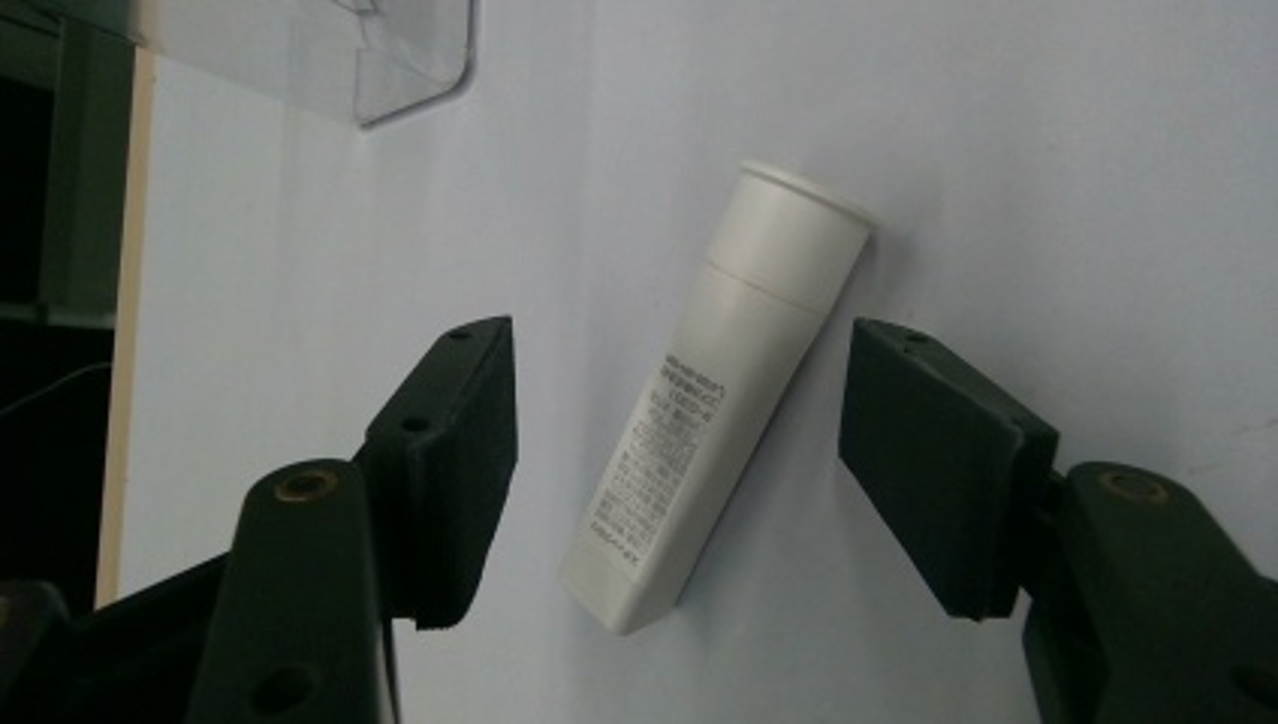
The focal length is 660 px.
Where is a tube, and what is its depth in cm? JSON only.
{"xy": [718, 390], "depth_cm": 11.6}
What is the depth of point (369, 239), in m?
0.212
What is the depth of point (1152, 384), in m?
0.098
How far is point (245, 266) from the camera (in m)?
0.258
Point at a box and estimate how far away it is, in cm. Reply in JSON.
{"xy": [324, 61], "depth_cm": 17.5}
